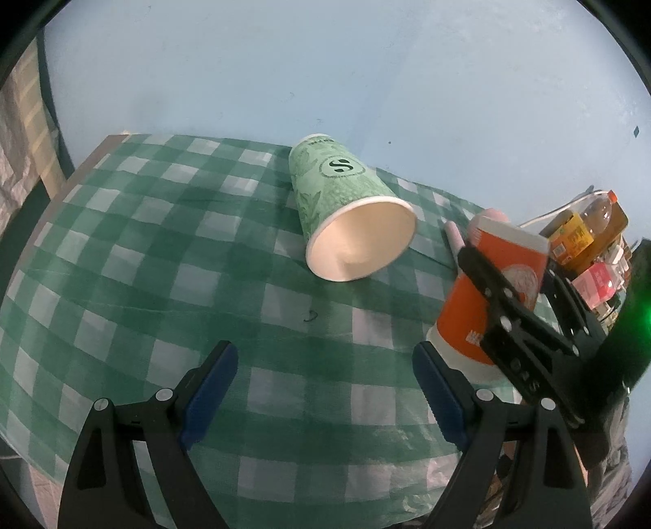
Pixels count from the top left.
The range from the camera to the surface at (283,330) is 16.9 cm.
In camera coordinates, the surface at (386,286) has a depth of 22.0 cm.
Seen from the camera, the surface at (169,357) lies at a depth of 13.2 cm.
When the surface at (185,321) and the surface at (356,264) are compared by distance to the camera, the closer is the surface at (185,321).
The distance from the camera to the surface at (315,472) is 12.1 cm.
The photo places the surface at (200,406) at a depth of 6.8 cm.
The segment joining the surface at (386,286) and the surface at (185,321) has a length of 16.7 cm.
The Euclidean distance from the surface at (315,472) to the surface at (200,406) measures 10.4 cm.
